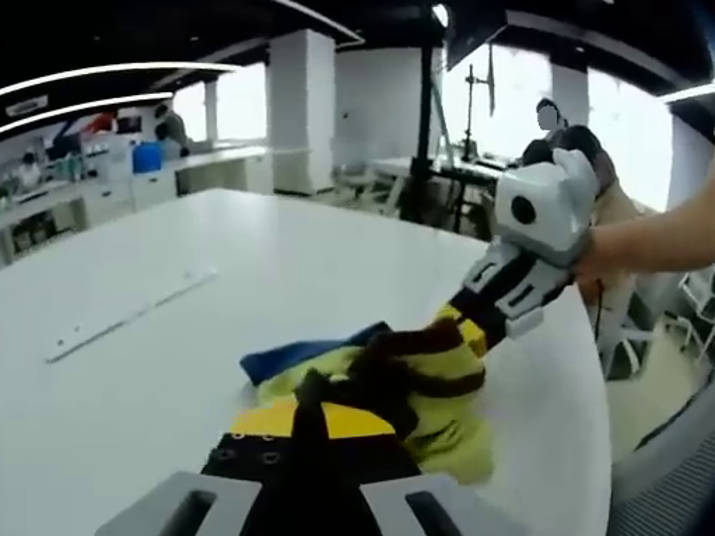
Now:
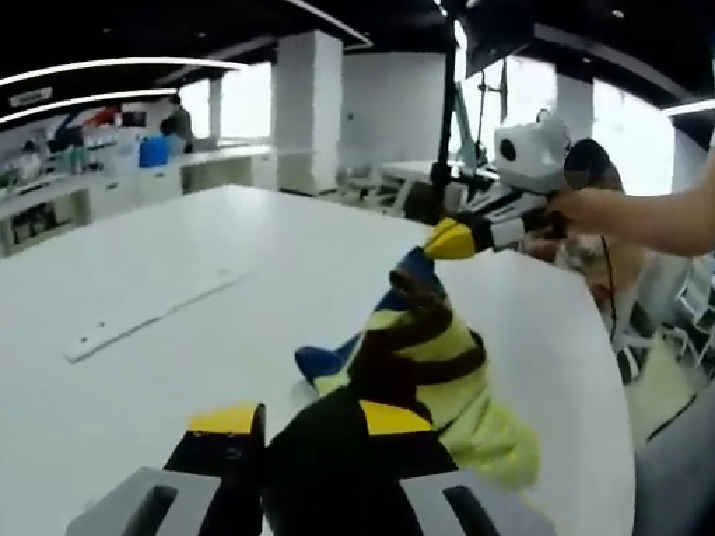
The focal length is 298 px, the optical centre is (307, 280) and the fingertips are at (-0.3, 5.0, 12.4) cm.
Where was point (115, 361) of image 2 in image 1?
[88, 362]
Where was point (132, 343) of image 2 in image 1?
[101, 344]
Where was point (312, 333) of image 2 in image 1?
[266, 336]
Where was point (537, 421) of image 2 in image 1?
[505, 423]
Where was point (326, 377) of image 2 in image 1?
[271, 380]
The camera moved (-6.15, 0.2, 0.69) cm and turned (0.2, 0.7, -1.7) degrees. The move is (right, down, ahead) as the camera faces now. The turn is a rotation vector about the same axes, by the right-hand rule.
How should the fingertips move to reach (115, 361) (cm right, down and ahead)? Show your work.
Match in image 1: (88, 362)
Lens distortion: too large to triangulate
Estimated depth ≈ 25.8 cm
Right of the camera ≈ -20.3 cm
Down from the camera ≈ 8.6 cm
From the fingertips = (right, down, depth) - fingertips = (-20.3, 8.6, 25.8) - (-0.3, 5.0, 12.4) = (-20.0, 3.6, 13.4) cm
Would the fingertips close on that exact spot? no
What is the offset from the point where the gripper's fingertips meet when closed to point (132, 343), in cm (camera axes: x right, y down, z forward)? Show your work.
Match in image 1: (101, 344)
Lens distortion: too large to triangulate
Estimated depth ≈ 28.6 cm
Right of the camera ≈ -19.6 cm
Down from the camera ≈ 7.1 cm
From the fingertips = (right, down, depth) - fingertips = (-19.6, 7.1, 28.6) - (-0.3, 5.0, 12.4) = (-19.3, 2.1, 16.2) cm
Would the fingertips close on that exact spot? no
